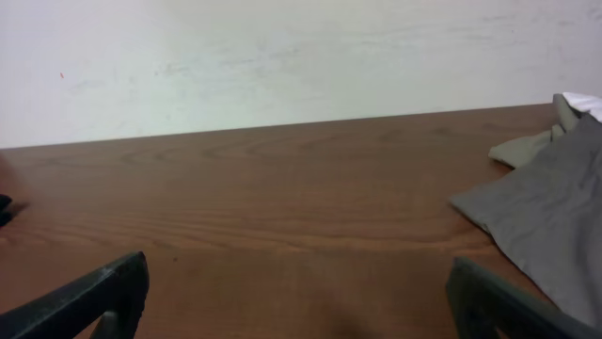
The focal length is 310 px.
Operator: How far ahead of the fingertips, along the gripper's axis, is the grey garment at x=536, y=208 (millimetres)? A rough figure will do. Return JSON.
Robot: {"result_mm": 197}
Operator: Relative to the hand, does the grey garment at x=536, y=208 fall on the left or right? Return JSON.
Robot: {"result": "right"}
